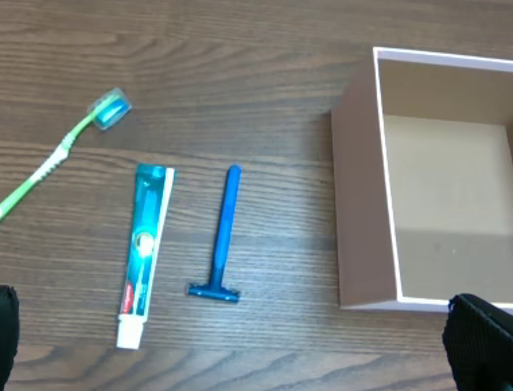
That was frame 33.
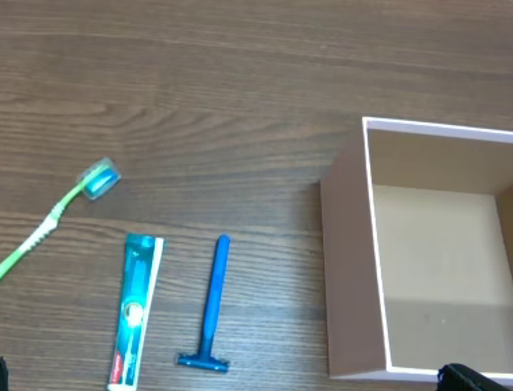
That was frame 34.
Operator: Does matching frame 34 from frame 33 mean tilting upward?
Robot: Yes.
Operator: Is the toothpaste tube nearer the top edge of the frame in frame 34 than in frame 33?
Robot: No.
